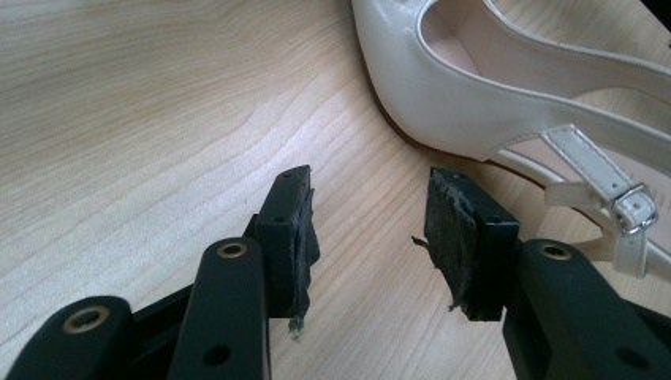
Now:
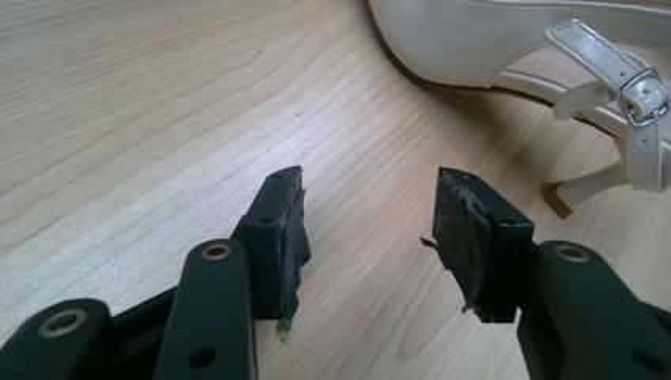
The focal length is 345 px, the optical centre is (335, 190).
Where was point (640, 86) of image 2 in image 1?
[630, 198]
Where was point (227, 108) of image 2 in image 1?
[214, 181]
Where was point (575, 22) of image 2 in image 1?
[571, 128]
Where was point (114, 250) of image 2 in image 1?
hidden
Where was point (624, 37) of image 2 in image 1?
[617, 146]
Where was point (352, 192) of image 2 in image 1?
[341, 269]
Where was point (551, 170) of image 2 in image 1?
[537, 230]
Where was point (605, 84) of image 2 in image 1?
[597, 192]
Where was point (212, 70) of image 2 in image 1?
[200, 138]
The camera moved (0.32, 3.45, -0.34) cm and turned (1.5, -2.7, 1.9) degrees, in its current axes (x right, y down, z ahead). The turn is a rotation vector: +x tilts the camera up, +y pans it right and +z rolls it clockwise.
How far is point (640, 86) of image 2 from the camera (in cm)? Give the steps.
In image 1: (630, 198)
Lens distortion: small
Corrected for the turn = (630, 198) rotated by (-1.5, 2.7, -1.9) degrees = (660, 197)
Shift in y = 197 − 86 = 111 px
Pixels from centre = 197 − 190 = 7 px
Depth = (focal length × move down − pixels from centre × move ahead) ÷ shift = (345 × 3.45 − 7 × (-0.34)) ÷ 111 = (1190.25 − (-2.38)) ÷ 111 = 1192.63 ÷ 111 = 10.7 cm
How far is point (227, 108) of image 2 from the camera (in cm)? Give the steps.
In image 1: (214, 181)
Lens distortion: small
Corrected for the turn = (214, 181) rotated by (-1.5, 2.7, -1.9) degrees = (232, 194)
Shift in y = 194 − 108 = 86 px
Pixels from centre = 194 − 190 = 4 px
Depth = (focal length × move down − pixels from centre × move ahead) ÷ shift = (345 × 3.45 − 4 × (-0.34)) ÷ 86 = (1190.25 − (-1.36)) ÷ 86 = 1191.61 ÷ 86 = 13.9 cm
